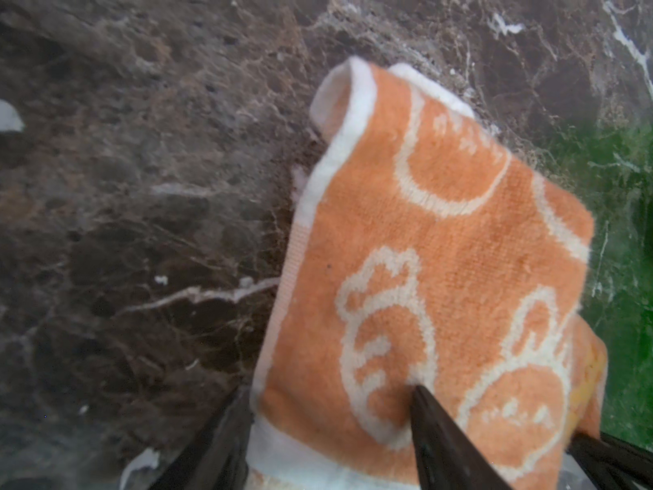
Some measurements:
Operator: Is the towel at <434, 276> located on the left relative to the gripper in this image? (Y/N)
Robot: N
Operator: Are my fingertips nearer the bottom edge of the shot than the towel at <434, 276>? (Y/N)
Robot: Y
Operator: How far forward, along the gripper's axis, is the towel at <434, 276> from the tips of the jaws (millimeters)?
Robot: 14 millimetres
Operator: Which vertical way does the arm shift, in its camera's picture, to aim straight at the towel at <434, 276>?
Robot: Up
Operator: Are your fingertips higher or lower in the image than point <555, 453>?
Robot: Higher
